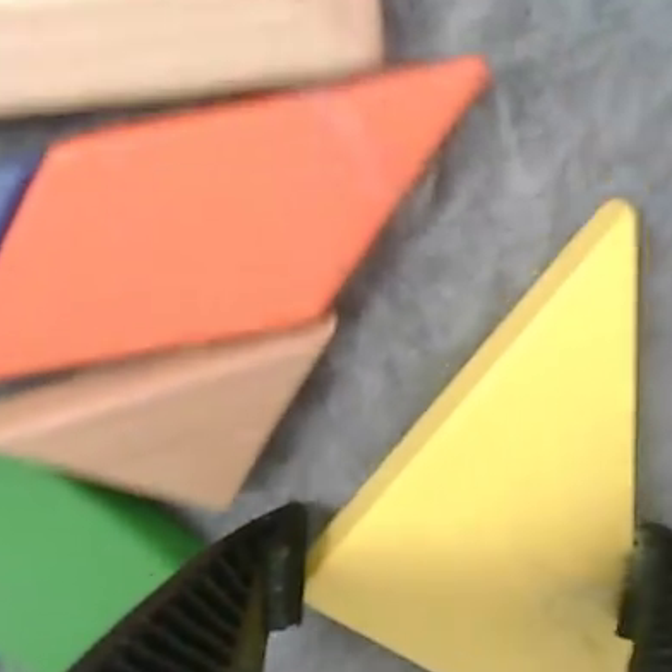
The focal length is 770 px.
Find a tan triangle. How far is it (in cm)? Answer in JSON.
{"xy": [150, 414], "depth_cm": 10.2}
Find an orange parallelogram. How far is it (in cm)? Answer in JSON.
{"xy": [211, 230], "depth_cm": 9.2}
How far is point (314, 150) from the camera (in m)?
0.09
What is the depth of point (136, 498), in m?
0.12
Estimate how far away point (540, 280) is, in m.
0.10
